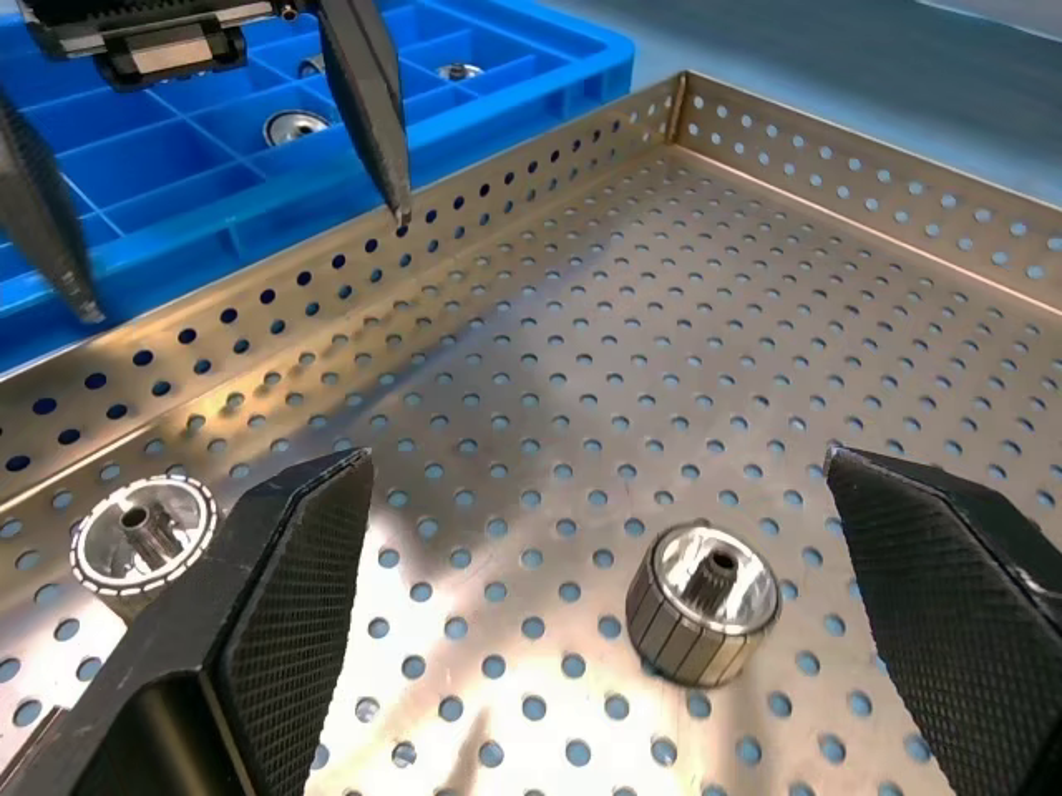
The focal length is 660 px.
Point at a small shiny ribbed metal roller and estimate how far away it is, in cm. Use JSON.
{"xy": [702, 597], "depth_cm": 16.2}
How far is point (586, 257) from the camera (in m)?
0.29
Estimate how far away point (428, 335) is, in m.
0.26
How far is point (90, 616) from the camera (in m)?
0.18
